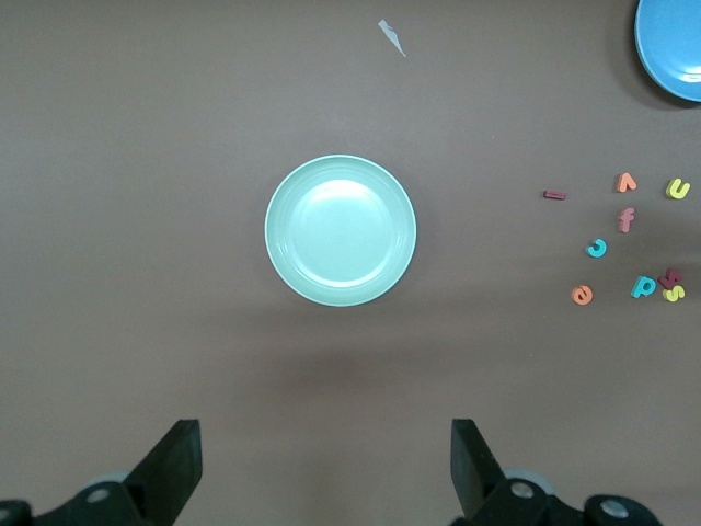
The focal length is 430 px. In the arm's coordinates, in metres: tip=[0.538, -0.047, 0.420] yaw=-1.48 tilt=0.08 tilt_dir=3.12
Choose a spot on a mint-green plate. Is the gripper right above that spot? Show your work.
Mint-green plate: pixel (340, 219)
Going straight down, the gripper lands at: (349, 261)
Error right in the image ≈ -0.011 m
Error up in the image ≈ 0.056 m
Image right, in the arm's axes = (cos(yaw), sin(yaw)) = (cos(-1.48), sin(-1.48)) = (0.091, -0.996)
Image up, in the arm's axes = (-sin(yaw), cos(yaw)) = (0.996, 0.091)
Move = error right × image right + error up × image up = -0.011 × (0.091, -0.996) + 0.056 × (0.996, 0.091) = (0.055, 0.016) m
New position = tip + move = (0.538, -0.047) + (0.055, 0.016) = (0.593, -0.031) m
Distance to move = √(0.055² + 0.016²) = 0.057 m
Lined up (within 0.02 m)? 0.057 ≥ 0.02, so no
